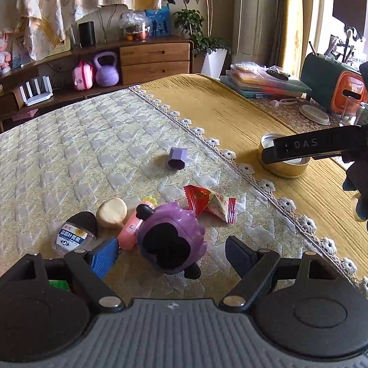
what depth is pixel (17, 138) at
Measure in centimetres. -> 31.7 centimetres
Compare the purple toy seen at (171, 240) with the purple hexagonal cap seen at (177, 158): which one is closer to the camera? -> the purple toy
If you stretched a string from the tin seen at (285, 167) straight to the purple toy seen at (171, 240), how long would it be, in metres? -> 0.187 metres
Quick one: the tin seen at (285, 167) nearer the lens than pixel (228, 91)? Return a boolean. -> true
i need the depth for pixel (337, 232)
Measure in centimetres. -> 19.9 centimetres
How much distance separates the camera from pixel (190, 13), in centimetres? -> 123.5 centimetres
